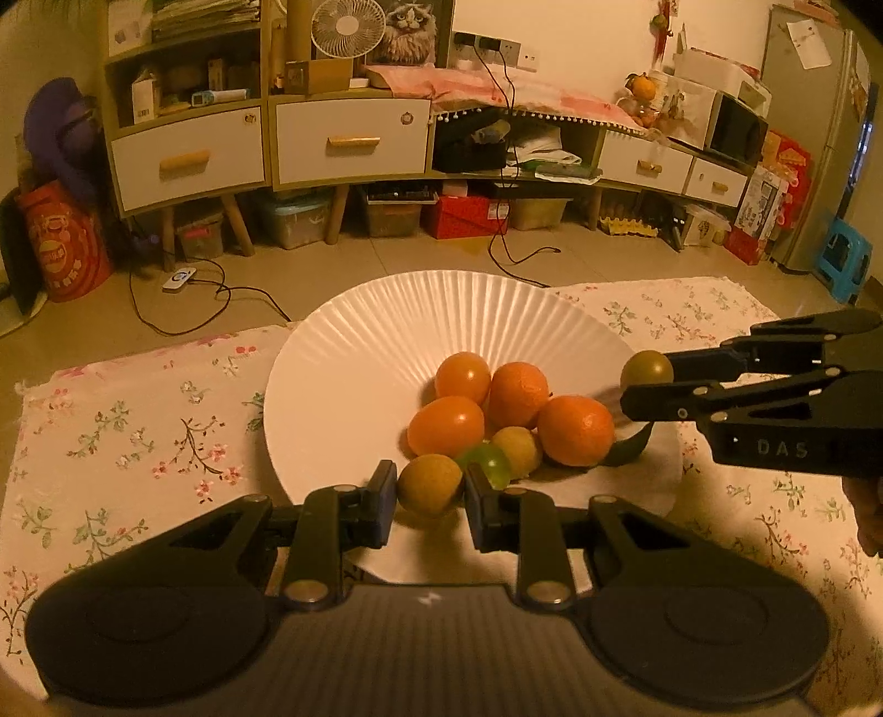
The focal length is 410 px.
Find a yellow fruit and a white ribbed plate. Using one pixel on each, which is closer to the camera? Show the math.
Yellow fruit: pixel (427, 488), depth ≈ 14.3 cm
White ribbed plate: pixel (354, 372), depth ≈ 22.1 cm
Depths: 14.3 < 22.1
Closer: yellow fruit
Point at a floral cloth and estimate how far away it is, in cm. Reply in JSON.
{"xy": [130, 447], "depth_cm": 19.0}
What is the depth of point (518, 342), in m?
0.259
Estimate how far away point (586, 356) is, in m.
0.244
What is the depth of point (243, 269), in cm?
92.1
